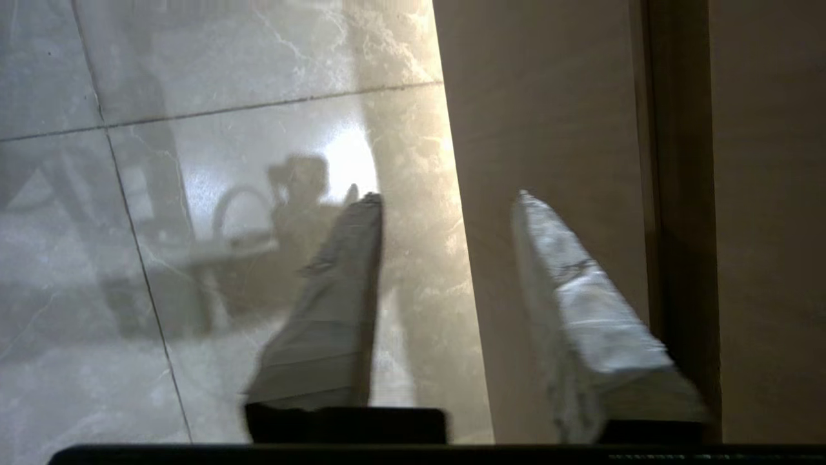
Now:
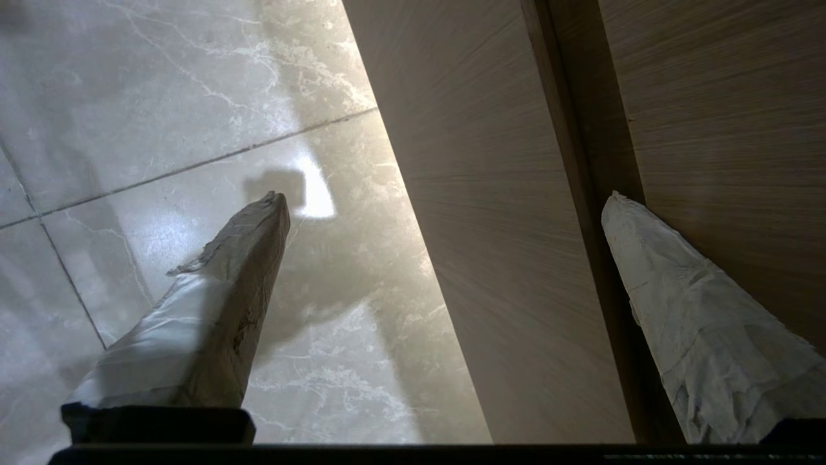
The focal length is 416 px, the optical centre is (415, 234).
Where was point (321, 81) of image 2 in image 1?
[384, 47]
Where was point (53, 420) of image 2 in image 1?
[84, 317]
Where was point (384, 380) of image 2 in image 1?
[392, 346]
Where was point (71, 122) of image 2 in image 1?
[150, 45]
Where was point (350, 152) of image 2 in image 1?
[400, 120]
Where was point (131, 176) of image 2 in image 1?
[194, 105]
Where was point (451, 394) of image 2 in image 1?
[453, 373]
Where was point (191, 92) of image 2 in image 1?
[263, 37]
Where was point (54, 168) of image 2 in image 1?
[127, 86]
